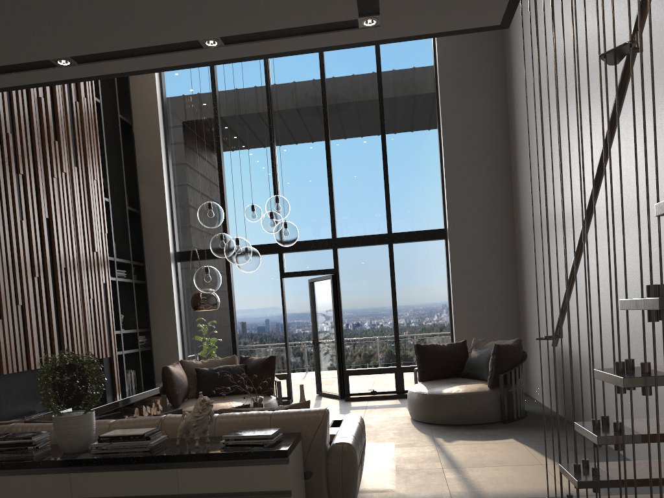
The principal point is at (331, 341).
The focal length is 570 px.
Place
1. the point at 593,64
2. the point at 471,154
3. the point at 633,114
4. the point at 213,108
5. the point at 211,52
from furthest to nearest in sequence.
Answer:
the point at 213,108 > the point at 471,154 > the point at 593,64 > the point at 211,52 > the point at 633,114

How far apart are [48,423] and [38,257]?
3168 mm

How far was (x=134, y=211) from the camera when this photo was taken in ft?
28.5

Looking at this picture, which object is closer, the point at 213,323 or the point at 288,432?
the point at 288,432

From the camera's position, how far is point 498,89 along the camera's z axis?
8.20m

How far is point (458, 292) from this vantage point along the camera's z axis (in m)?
8.42

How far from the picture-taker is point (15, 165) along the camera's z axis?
573cm

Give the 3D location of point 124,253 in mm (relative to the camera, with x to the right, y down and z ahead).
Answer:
(-3097, -1305, 8459)

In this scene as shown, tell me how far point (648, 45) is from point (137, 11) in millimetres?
3350

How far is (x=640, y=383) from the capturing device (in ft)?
5.25

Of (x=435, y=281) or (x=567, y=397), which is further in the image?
(x=435, y=281)

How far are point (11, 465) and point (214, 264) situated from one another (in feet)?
21.1

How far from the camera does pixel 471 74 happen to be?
8233 millimetres

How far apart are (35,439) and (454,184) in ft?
22.6

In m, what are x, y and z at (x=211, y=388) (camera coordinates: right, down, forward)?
(-1.53, 0.59, 7.16)

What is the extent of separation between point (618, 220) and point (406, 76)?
5.21 meters

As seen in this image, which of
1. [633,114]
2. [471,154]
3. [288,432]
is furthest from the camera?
[471,154]

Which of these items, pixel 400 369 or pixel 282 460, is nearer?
pixel 282 460

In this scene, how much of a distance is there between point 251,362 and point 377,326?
7.77 ft

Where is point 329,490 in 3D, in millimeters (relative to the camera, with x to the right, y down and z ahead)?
(-13, 849, 3232)

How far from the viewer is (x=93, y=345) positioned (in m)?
6.94

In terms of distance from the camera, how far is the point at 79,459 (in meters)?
2.91

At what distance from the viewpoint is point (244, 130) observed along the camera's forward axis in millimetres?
8913
